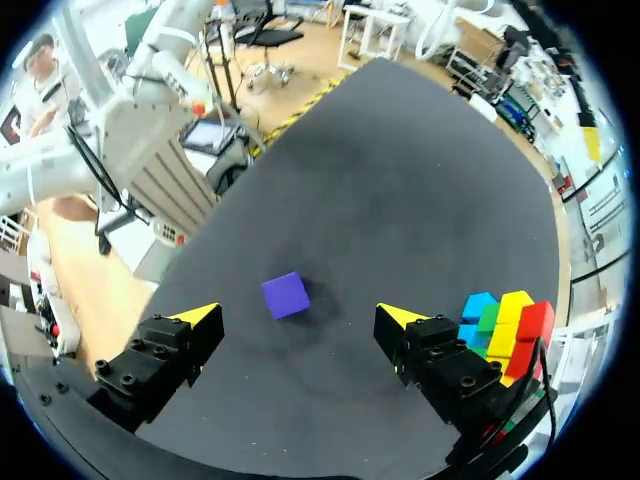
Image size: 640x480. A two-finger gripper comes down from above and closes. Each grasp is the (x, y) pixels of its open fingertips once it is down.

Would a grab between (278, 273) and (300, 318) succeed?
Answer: Yes

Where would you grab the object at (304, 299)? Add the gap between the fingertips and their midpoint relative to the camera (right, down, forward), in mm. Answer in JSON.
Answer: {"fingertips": [[259, 307], [315, 285]], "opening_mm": 52, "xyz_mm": [-16, 54, 171]}

